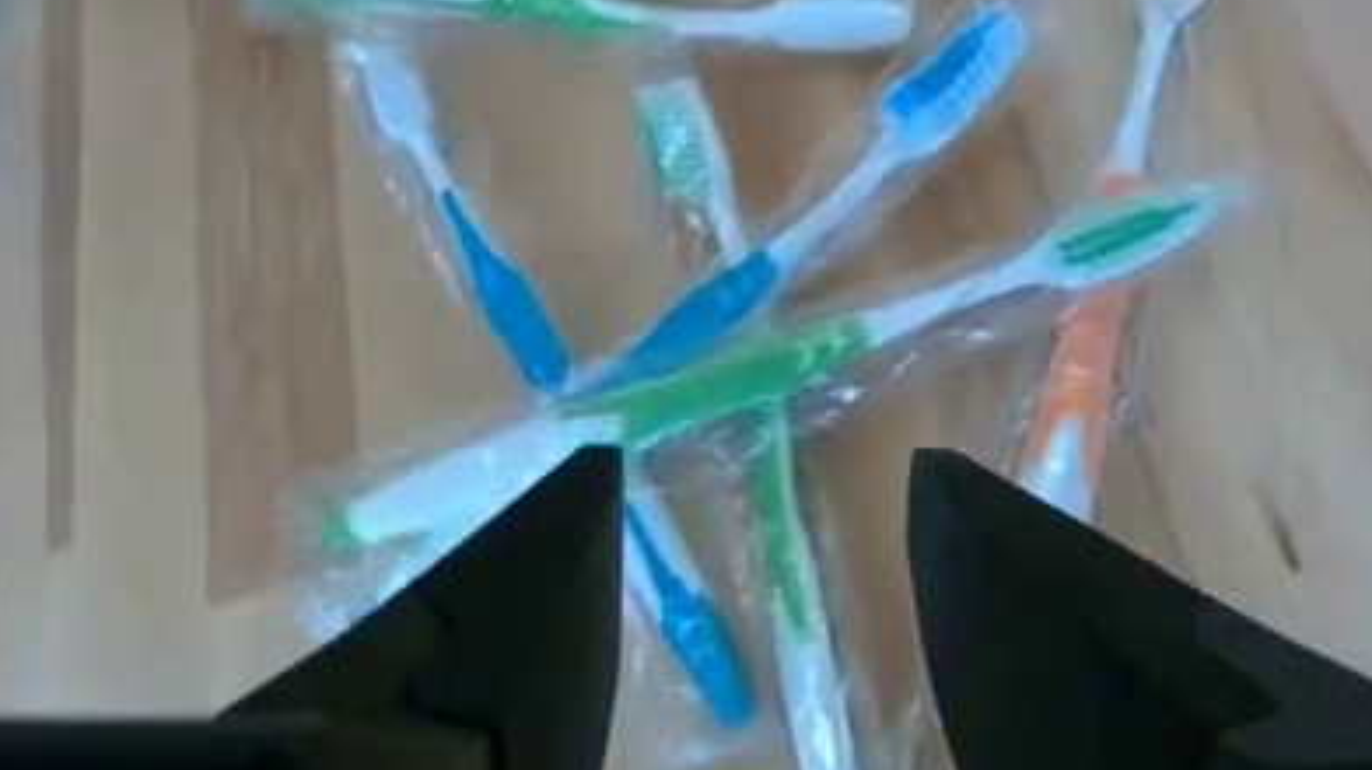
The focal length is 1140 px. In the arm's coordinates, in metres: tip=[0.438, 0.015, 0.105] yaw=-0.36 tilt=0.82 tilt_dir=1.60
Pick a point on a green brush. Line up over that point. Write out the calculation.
Green brush: at (743, 379)
Where the gripper would land: (952, 613)
Error right in the image ≈ -0.035 m
Error up in the image ≈ 0.045 m
Image right, in the arm's axes = (cos(yaw), sin(yaw)) = (cos(-0.36), sin(-0.36)) = (0.936, -0.352)
Image up, in the arm's axes = (-sin(yaw), cos(yaw)) = (0.352, 0.936)
Move = error right × image right + error up × image up = -0.035 × (0.936, -0.352) + 0.045 × (0.352, 0.936) = (-0.017, 0.054) m
Goal = tip + move = (0.438, 0.015) + (-0.017, 0.054) = (0.421, 0.069) m
Length of the move = √((-0.017)² + 0.054²) = 0.057 m
Lined up before moving (within 0.02 m)? 0.057 ≥ 0.02, so no
